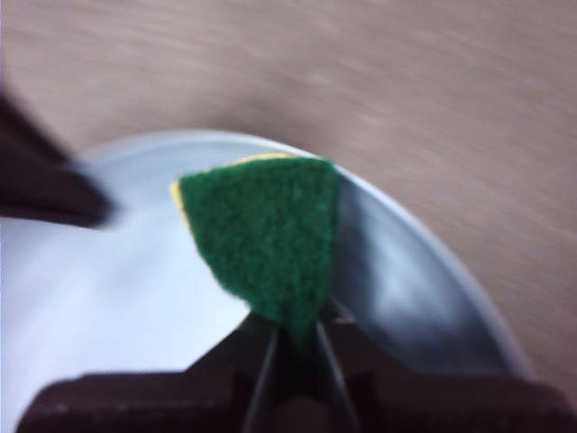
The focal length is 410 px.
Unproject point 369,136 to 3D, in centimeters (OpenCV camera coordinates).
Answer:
(6.5, -7.0, 35.9)

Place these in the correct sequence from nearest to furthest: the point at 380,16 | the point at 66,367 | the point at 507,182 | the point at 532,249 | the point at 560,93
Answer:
the point at 66,367 < the point at 532,249 < the point at 507,182 < the point at 560,93 < the point at 380,16

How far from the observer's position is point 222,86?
0.40 metres

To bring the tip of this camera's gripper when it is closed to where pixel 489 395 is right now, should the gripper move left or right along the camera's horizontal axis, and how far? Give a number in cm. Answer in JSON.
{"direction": "right", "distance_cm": 2.6}

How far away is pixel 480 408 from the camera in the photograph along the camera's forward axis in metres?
0.05

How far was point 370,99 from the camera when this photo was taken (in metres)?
0.38

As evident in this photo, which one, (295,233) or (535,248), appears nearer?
(295,233)

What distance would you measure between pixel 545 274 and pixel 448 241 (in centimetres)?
6.7

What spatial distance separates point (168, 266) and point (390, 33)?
0.35 meters

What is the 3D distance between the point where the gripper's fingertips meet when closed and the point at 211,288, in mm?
93

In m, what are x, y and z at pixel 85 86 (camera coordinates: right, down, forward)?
(-0.213, -0.131, 0.413)

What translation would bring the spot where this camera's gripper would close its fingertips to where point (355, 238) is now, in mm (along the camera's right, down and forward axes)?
(27, -15, 49)

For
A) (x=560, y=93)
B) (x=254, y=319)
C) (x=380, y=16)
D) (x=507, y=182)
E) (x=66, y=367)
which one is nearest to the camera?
(x=254, y=319)

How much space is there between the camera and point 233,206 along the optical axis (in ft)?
0.38

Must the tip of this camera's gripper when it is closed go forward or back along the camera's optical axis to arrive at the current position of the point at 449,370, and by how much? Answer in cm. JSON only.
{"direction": "forward", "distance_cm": 4.9}

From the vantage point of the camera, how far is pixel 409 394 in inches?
2.18

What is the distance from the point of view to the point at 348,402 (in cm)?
7.0

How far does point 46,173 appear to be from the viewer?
0.488ft

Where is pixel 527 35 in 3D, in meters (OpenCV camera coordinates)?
(0.236, -0.183, 0.414)

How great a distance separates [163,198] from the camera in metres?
0.21

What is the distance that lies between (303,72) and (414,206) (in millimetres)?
182

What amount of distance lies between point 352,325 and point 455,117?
0.31 m

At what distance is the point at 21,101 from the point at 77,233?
0.939 ft

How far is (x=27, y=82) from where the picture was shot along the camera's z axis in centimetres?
42.1

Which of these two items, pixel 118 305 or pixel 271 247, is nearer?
pixel 271 247

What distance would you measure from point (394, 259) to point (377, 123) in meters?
0.21

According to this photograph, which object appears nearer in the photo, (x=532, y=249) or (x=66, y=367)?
(x=66, y=367)
